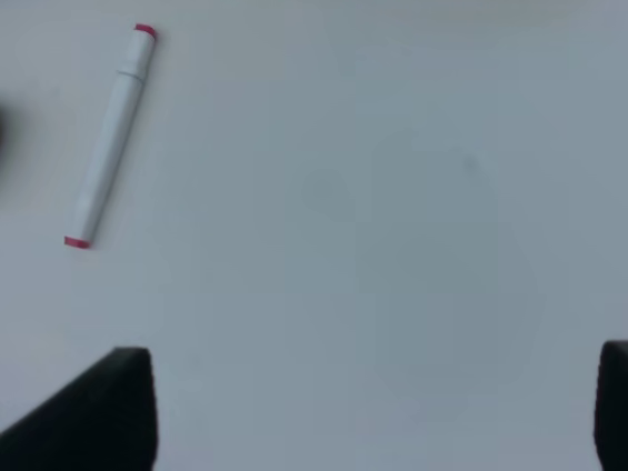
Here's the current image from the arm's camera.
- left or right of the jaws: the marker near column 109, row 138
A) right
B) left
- B
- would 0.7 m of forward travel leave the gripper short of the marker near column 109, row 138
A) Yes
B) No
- B
